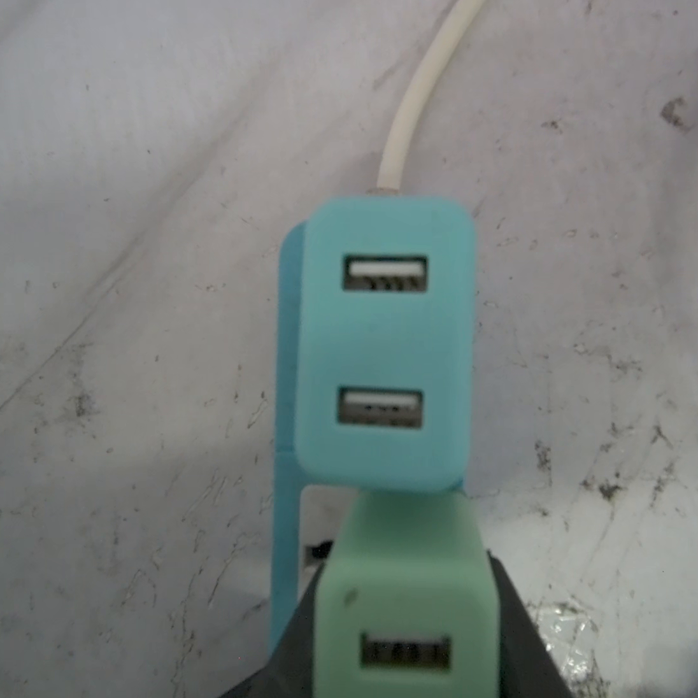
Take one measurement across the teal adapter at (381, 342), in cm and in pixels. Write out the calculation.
Actual span ~ 2.5 cm
Edge pixels: (298, 340), (471, 346)
Span in the image = sqrt((471 - 298)**2 + (346 - 340)**2) = 173 px
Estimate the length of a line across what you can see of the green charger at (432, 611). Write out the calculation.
Actual span ~ 2.5 cm
Edge pixels: (314, 611), (499, 611)
Span in the image = 499 - 314 = 185 px
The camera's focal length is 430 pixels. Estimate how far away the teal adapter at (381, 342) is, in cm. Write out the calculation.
Depth = focal length * actual span / span in the image = 430 * 2.5 / 173 = 6.2 cm
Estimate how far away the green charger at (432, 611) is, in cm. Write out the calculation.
Depth = focal length * actual span / span in the image = 430 * 2.5 / 185 = 5.8 cm
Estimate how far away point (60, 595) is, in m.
0.146
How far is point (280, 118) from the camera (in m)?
0.146
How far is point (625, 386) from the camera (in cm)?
13.1
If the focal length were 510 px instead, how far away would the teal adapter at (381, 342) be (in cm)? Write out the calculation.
Depth = focal length * actual span / span in the image = 510 * 2.5 / 173 = 7.4 cm
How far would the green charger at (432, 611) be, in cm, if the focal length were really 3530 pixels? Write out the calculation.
Depth = focal length * actual span / span in the image = 3530 * 2.5 / 185 = 47.7 cm
